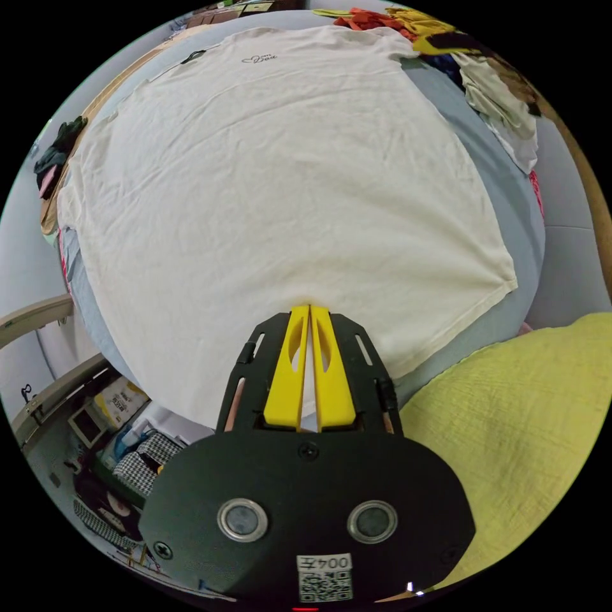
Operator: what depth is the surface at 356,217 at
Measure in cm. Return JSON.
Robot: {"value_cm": 23.4}
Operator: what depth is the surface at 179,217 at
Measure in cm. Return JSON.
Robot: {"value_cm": 21.7}
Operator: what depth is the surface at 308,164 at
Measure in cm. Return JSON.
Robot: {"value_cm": 21.2}
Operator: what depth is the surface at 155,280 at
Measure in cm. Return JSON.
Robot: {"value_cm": 23.6}
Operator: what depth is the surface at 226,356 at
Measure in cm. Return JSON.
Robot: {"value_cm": 27.0}
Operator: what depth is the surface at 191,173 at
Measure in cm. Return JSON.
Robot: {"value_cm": 20.0}
